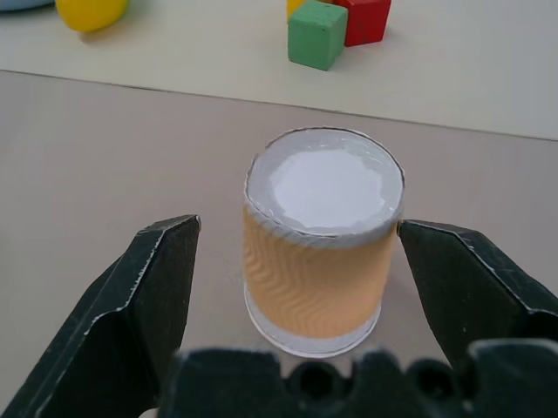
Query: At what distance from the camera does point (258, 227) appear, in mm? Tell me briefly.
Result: The depth is 115 mm.
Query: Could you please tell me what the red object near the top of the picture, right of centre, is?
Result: It is a small red block.
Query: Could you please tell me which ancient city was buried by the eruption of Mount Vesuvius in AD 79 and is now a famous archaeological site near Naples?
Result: The city was Pompeii.
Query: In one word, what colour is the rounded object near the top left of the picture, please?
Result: Yellow
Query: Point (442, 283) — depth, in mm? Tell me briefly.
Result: Point (442, 283) sits about 79 mm away.
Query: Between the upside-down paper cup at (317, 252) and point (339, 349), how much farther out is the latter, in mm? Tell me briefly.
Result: by 37 mm
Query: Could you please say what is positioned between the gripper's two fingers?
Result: A light orange cylinder with a white top, which looks like an upside-down paper cup, is between the fingers.
